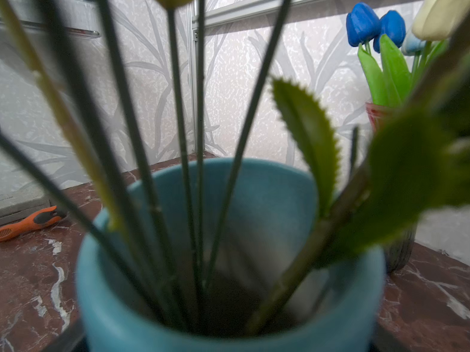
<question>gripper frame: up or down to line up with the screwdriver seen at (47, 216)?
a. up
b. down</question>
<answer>b</answer>
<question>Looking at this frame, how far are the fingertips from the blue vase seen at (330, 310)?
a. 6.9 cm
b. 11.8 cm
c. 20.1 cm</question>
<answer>a</answer>
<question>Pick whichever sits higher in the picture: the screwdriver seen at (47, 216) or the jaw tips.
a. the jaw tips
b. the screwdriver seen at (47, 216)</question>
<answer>b</answer>
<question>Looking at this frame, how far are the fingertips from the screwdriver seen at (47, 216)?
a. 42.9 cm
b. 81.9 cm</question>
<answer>a</answer>
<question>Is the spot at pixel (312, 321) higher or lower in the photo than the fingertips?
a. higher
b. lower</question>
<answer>b</answer>
